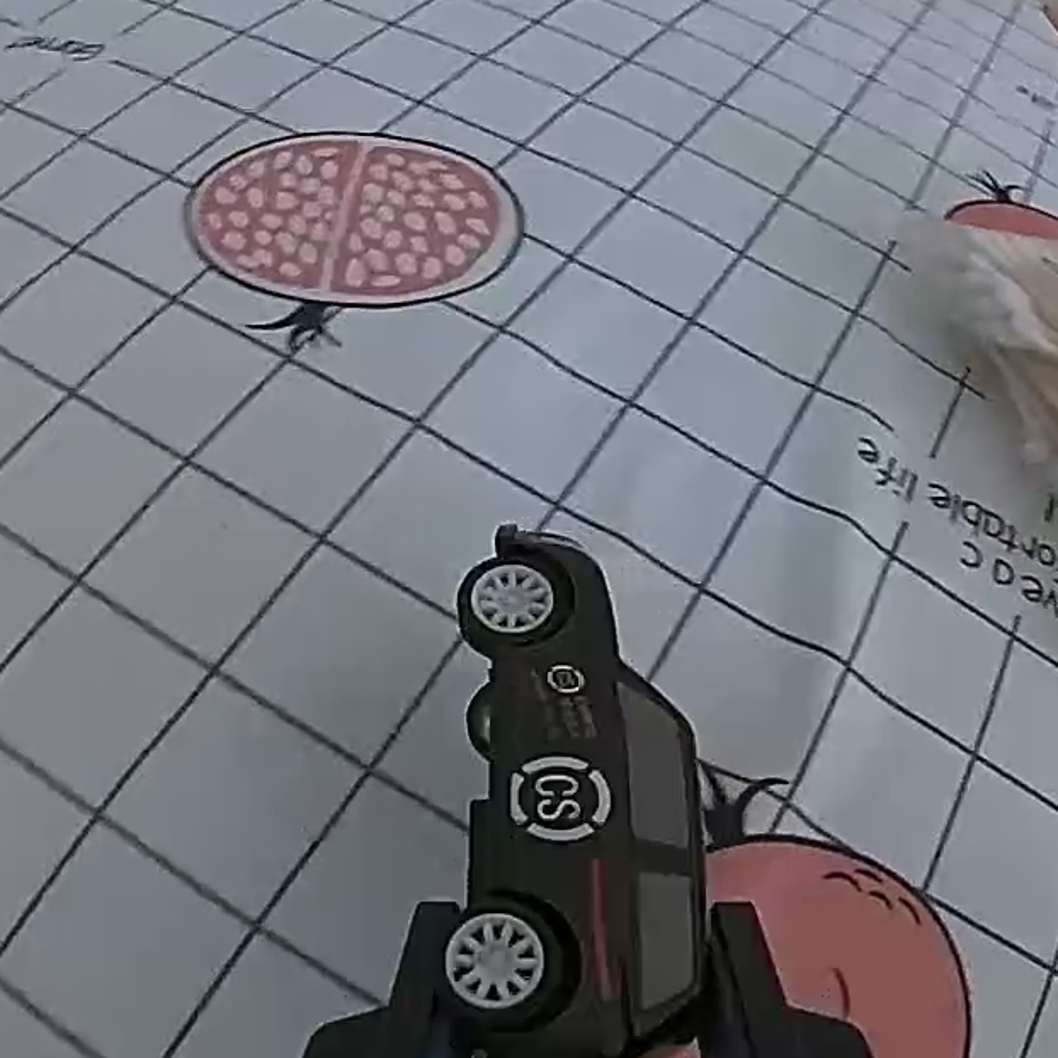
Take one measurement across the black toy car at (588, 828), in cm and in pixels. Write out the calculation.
Real size ≈ 2.4 cm
Opposite edges: (470, 824), (699, 832)
Size in pixels = √((699 - 470)² + (832 - 824)²) = 229 px
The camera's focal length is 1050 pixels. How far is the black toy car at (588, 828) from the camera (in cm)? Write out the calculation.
Distance from the camera = focal length × real size / size in pixels = 1050 × 2.4 / 229 = 11.0 cm
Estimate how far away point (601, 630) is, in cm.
12.0
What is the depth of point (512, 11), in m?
0.256
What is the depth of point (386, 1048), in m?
0.088
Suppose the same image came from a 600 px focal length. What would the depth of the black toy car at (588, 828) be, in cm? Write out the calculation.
Distance from the camera = focal length × real size / size in pixels = 600 × 2.4 / 229 = 6.3 cm
